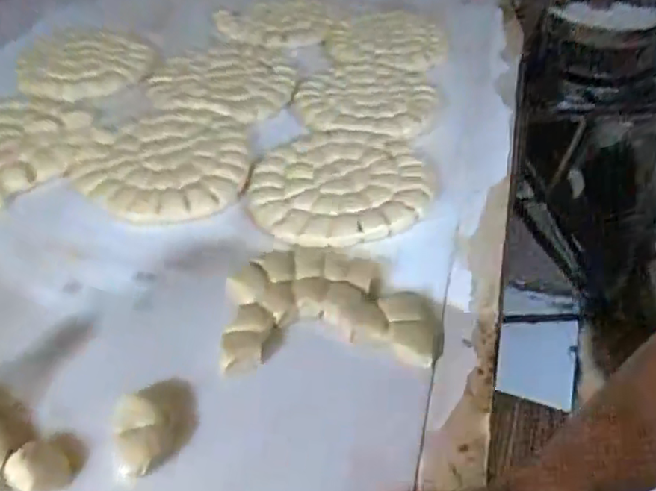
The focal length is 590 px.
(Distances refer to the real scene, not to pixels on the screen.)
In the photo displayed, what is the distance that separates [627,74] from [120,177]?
4.741 feet

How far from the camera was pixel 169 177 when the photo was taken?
2.825 feet

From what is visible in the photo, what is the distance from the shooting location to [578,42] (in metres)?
1.513

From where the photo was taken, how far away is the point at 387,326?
679 mm

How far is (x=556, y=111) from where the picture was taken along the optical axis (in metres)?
1.572

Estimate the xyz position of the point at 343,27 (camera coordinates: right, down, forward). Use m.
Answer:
(0.034, -0.490, 1.325)

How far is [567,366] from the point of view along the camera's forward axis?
79.57 inches

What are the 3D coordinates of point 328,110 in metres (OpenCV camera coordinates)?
(0.001, -0.238, 1.034)

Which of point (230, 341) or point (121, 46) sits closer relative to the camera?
point (230, 341)

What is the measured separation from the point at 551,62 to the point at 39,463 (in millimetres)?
1355

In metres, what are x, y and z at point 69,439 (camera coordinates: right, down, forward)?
(-0.252, 0.189, 0.573)

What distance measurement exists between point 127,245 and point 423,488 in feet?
1.612

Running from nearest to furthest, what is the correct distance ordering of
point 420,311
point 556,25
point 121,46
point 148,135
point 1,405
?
point 1,405 < point 420,311 < point 148,135 < point 121,46 < point 556,25

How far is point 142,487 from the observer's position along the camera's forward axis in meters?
0.550

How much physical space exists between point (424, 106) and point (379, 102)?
84mm

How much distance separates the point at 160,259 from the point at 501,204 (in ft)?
1.798

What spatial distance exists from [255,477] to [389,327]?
0.715ft

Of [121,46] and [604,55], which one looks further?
[604,55]

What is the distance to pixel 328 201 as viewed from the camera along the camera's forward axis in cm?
83.1

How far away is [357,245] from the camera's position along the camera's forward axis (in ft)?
2.638

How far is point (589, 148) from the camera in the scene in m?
1.942

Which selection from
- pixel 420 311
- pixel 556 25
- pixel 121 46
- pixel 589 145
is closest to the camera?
pixel 420 311
